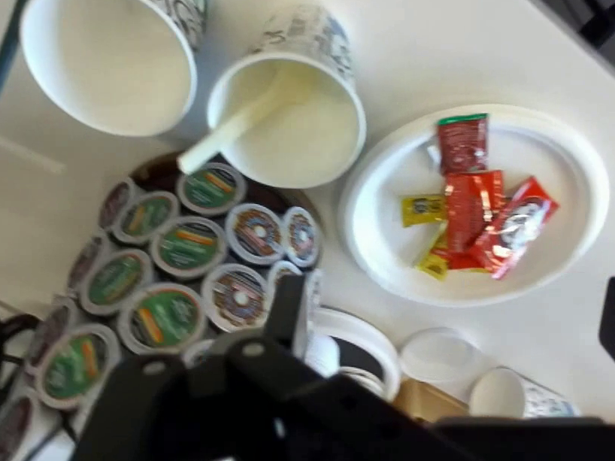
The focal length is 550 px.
How much distance separates the camera from the plastic spoon?
(a) 364 mm
(b) 183 mm
-> (a)
Edge to edge, how wide is the plate seen at (536,147)?
(a) 221 mm
(b) 344 mm
(c) 537 mm
(d) 141 mm
-> (a)
How far is the plate seen at (536,147) from where the picture was taken?
(a) 437 mm
(b) 680 mm
(c) 1645 mm
(d) 1058 mm
-> (a)
